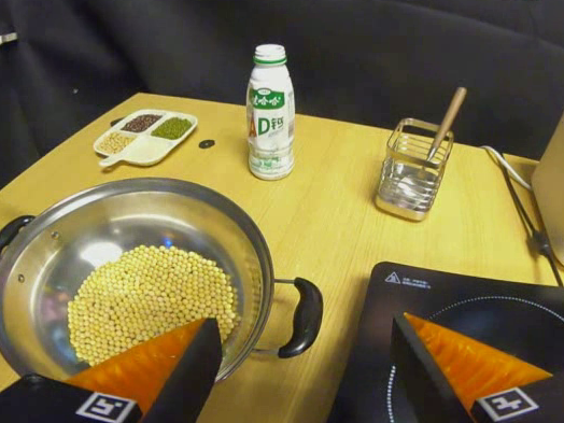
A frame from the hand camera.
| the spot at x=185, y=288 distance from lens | 33.0 cm |
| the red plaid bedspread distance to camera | not in frame |
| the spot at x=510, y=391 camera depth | 7.1 cm |
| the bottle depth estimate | 44.1 cm |
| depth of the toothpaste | not in frame |
